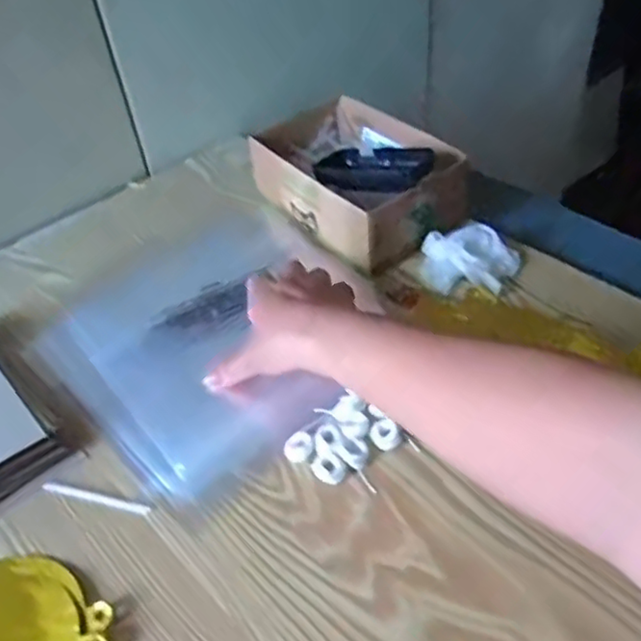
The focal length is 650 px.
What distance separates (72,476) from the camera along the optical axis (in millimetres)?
458

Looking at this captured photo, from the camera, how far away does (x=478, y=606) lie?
1.220 feet

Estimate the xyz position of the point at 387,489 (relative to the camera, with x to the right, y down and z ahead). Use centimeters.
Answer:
(4.4, 11.1, 43.1)

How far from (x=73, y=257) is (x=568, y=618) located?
0.523 m

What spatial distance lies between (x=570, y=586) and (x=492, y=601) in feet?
0.150

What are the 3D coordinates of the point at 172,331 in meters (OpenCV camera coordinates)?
(-0.125, 0.009, 0.559)

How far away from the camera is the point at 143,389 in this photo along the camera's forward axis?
0.512m

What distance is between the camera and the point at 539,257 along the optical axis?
0.582 metres

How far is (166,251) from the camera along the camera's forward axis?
2.073 feet

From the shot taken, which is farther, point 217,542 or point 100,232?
point 100,232

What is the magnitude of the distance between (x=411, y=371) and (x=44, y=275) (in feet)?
1.382

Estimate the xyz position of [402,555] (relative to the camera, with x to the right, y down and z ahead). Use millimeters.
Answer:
(50, 144, 399)

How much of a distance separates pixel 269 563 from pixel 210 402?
141mm

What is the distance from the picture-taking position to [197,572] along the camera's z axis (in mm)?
402

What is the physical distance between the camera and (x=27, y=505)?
44.5 cm

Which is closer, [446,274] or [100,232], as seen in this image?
[446,274]

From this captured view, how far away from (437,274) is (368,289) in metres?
0.062

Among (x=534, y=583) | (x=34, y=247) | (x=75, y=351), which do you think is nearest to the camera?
(x=534, y=583)

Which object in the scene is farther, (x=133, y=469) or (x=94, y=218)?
(x=94, y=218)

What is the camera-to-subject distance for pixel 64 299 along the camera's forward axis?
60.1cm

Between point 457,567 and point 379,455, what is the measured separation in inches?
3.52

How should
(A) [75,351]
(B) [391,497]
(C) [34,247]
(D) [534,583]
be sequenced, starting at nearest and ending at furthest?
(D) [534,583]
(B) [391,497]
(A) [75,351]
(C) [34,247]

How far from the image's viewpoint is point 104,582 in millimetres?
401
